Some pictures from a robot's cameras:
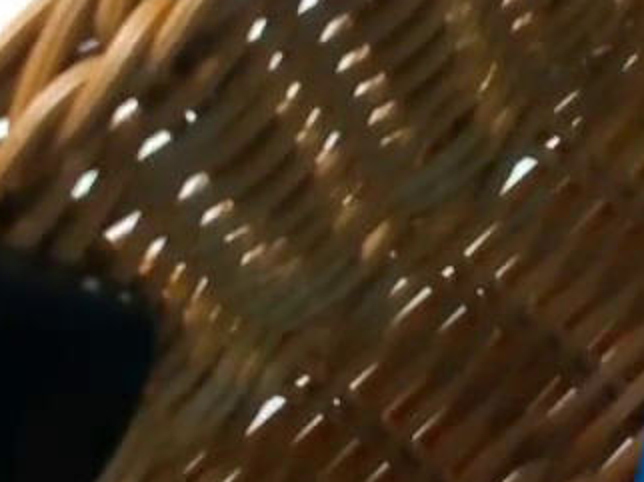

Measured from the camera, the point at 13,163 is 0.123 m away.
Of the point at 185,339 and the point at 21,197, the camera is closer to the point at 21,197.
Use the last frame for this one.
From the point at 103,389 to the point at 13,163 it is 0.024 m.
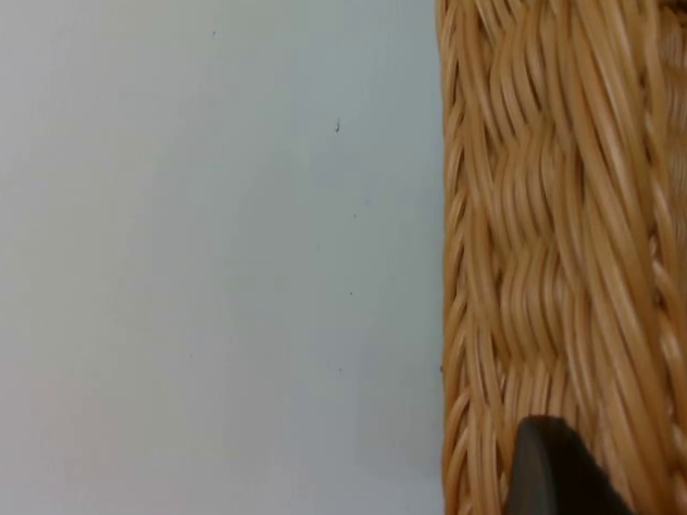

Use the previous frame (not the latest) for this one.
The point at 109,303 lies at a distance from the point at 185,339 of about 0.040 m.
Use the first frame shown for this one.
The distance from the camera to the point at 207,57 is 0.136 m.
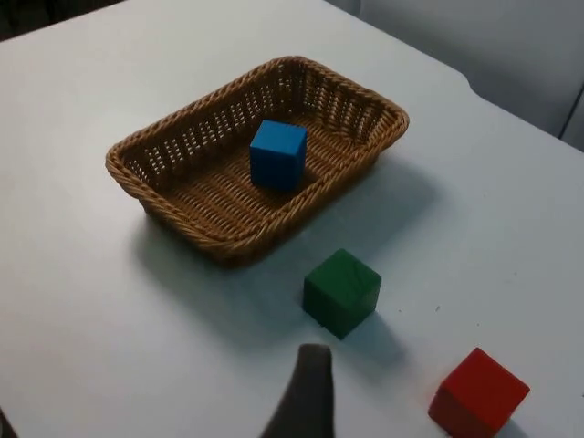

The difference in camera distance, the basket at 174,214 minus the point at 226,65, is -0.301 m.
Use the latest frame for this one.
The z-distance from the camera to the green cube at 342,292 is 0.478 m.
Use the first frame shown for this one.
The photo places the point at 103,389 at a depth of 0.120 m.
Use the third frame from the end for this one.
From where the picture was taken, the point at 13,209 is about 0.127 m away.
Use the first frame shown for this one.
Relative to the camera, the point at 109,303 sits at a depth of 0.121 m.
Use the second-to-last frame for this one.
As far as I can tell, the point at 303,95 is 0.317 m from the camera.
